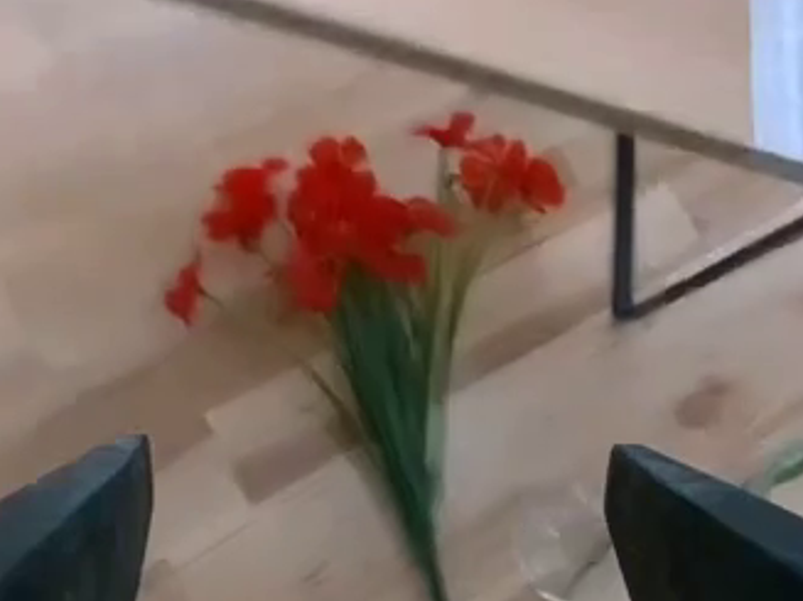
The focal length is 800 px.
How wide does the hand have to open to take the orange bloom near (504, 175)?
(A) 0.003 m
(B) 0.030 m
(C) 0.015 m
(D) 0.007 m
B
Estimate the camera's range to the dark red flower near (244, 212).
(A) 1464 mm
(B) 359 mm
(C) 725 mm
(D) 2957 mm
B
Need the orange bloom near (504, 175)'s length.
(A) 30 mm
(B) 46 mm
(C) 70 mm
B
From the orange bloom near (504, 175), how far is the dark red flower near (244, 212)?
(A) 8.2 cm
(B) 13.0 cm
B
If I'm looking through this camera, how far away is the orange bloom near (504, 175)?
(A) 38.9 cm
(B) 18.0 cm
A
